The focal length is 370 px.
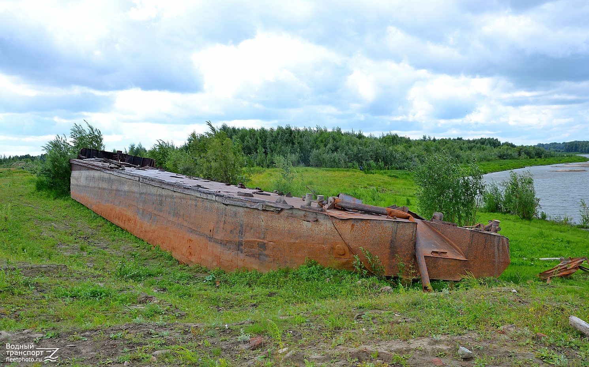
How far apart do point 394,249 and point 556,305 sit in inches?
90.1

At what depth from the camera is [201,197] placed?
8367mm

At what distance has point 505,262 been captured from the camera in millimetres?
6484

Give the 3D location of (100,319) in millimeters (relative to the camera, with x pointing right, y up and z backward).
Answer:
(-2376, -1668, -4492)

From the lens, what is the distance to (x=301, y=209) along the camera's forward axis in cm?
665

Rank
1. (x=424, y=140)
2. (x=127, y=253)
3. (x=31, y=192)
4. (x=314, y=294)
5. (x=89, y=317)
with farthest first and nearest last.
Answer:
(x=424, y=140), (x=31, y=192), (x=127, y=253), (x=314, y=294), (x=89, y=317)

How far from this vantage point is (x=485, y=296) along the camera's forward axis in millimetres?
4949

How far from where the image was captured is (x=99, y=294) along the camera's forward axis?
5.46 m

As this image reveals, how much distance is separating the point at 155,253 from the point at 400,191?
18.6m

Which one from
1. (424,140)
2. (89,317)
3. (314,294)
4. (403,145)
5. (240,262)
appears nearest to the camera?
(89,317)

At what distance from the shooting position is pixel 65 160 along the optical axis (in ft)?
58.2

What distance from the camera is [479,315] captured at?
4.13m

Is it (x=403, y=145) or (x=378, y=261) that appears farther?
(x=403, y=145)

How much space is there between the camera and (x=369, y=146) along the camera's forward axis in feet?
125

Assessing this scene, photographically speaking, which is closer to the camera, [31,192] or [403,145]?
[31,192]

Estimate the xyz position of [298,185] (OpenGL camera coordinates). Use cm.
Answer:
(18, -10, -1823)

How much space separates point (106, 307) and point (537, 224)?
52.8 ft

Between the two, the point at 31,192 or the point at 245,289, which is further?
the point at 31,192

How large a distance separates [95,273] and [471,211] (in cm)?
1017

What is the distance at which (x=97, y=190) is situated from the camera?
1388cm

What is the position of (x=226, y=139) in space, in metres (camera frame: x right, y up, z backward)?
(-2.97, 1.91, -15.91)

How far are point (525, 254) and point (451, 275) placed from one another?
5311 mm

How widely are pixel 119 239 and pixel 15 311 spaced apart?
612cm
